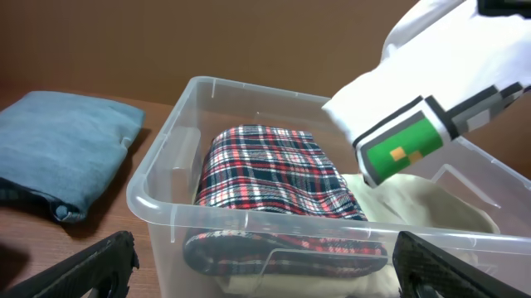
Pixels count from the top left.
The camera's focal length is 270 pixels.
The gripper tips — how far from the white garment at (456, 53) (inches)? Round it. approx. 9 inches
how far is the plaid shirt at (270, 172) away from the gripper tips
In inches, please. Round it. approx. 8 inches
How far is the container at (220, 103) from the end effector fingertips (inches)? Round it. approx. 13 inches
